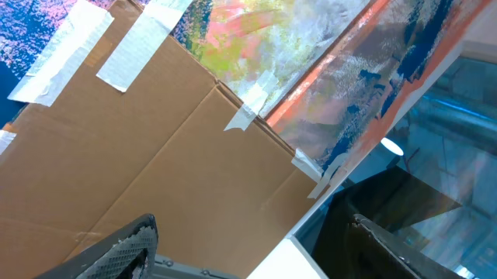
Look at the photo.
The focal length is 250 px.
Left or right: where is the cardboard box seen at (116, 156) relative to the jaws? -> Left.
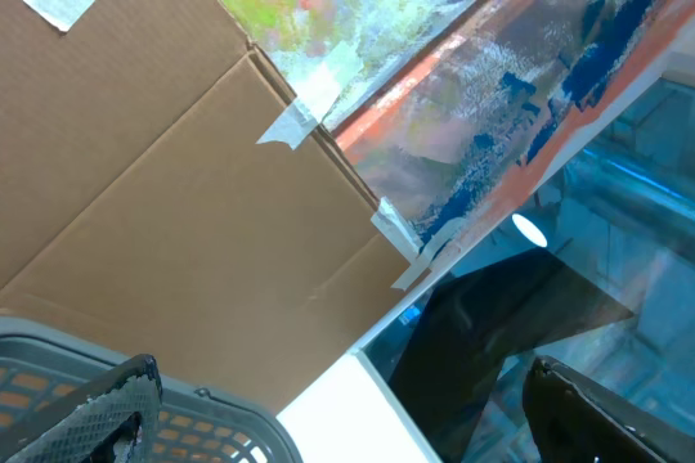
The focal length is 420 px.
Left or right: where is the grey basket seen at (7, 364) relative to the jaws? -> Left.
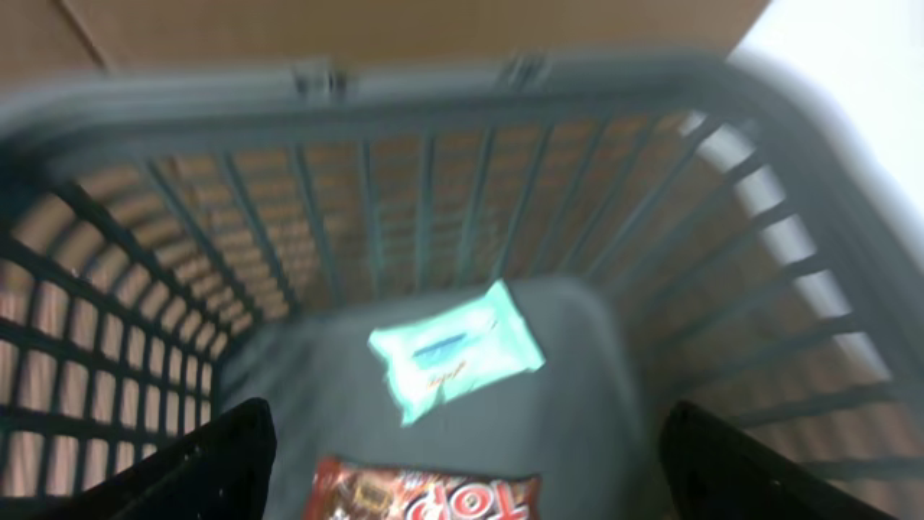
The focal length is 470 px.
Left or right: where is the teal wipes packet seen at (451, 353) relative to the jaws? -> Left.
